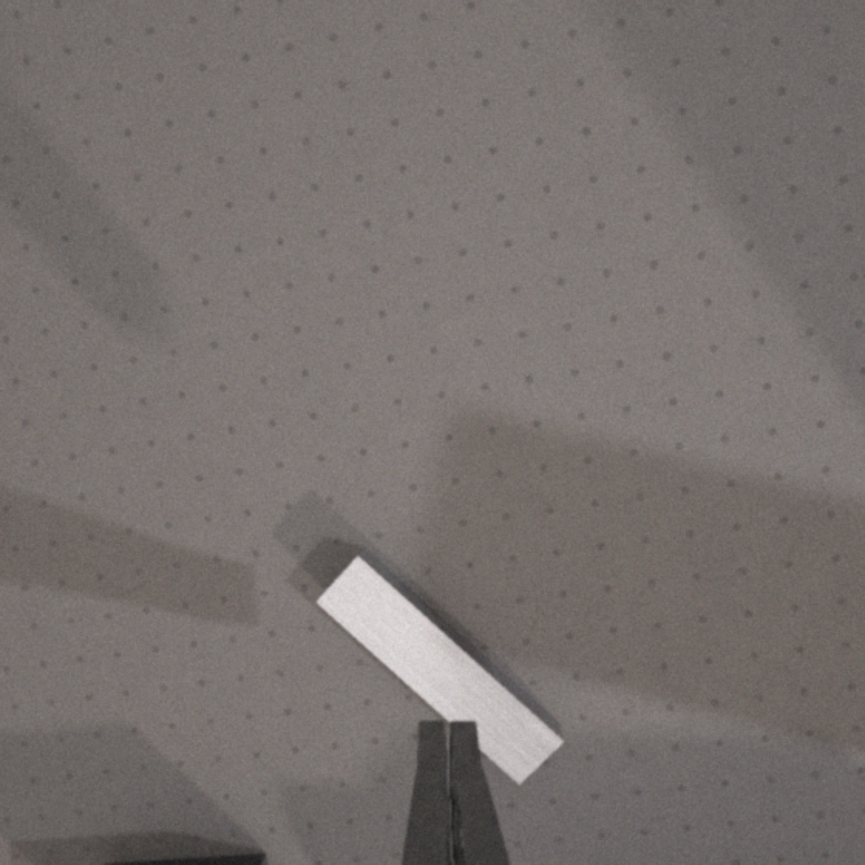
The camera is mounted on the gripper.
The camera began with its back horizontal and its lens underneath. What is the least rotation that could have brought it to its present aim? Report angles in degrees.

8

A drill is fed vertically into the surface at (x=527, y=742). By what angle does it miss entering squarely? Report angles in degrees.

0

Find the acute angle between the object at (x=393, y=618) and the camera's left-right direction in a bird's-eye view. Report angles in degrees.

42

